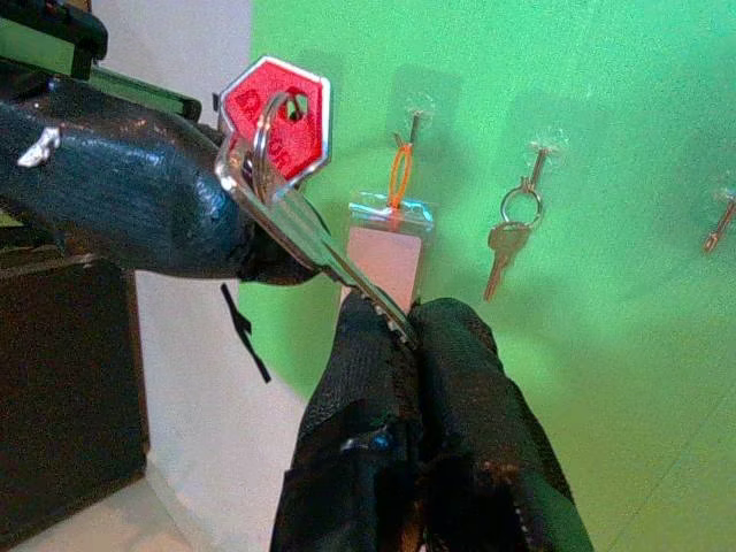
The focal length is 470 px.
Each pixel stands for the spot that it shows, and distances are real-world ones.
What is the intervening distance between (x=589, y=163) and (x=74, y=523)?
1.024 m

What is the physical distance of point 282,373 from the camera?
18.22 inches

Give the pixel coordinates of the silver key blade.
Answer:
(328,259)

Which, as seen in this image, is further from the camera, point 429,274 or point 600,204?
point 429,274

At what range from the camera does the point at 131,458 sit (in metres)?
0.877

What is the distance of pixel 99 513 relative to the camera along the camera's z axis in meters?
0.851

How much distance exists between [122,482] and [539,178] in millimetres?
968

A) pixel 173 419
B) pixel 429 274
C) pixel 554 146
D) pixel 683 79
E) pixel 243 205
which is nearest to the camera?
pixel 243 205

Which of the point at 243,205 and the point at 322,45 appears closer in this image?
the point at 243,205

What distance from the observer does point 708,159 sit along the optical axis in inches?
7.17

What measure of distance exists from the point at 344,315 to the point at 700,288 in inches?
7.19

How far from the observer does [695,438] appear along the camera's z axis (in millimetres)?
211

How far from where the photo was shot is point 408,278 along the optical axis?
0.293 metres

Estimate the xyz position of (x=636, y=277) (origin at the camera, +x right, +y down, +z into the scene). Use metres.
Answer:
(0.122, 0.002, 0.210)

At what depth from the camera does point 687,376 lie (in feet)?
0.677

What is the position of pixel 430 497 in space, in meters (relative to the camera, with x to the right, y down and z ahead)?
(0.008, 0.031, 0.064)

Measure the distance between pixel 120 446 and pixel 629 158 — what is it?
950mm

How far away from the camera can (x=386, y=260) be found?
29.4 centimetres

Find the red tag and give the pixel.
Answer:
(275, 114)
